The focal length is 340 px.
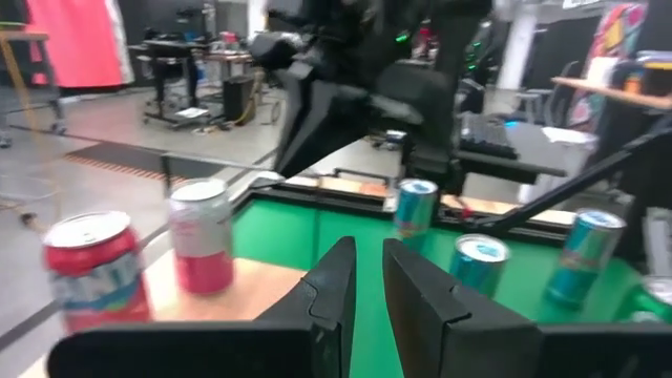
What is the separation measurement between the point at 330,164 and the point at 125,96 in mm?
3955

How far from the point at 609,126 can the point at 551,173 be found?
2.398 m

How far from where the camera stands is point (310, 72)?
0.828ft

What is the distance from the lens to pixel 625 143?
99.42 inches

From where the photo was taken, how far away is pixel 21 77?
10.821 feet

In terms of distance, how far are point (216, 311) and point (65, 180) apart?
9.674 feet

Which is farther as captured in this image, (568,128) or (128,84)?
(128,84)

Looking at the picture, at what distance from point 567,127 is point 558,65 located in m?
0.826

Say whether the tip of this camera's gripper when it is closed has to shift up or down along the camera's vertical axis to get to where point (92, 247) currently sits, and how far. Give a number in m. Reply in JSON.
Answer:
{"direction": "down", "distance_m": 0.023}

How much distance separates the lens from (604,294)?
1.677 ft

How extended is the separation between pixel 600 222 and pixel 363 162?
2.894 metres

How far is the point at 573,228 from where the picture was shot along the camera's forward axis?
1.492 ft

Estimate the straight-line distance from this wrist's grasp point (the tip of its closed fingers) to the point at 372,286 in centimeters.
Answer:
40.2

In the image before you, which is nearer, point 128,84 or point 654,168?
point 654,168

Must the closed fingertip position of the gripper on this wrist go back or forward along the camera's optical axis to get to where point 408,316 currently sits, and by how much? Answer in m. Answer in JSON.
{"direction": "back", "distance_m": 0.030}

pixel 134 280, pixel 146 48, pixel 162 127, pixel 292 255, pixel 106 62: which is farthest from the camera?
pixel 106 62

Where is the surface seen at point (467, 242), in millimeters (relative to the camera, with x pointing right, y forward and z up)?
(140, 370, -54)

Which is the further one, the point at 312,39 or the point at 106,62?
the point at 106,62

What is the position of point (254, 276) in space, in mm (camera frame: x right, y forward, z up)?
(-105, 421, -105)

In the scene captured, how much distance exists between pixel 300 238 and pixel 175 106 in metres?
4.316

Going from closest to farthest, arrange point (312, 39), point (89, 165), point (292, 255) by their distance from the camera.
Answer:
point (312, 39), point (292, 255), point (89, 165)

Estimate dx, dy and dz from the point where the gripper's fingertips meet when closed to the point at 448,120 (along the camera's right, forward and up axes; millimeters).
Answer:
(61, 111, 66)

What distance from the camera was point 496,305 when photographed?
0.208 feet

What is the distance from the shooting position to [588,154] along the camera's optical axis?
2578 mm

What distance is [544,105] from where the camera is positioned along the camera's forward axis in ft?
11.426

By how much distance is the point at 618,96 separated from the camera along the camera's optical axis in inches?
82.45

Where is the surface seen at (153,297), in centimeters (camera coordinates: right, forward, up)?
(-20.7, 37.6, -11.8)
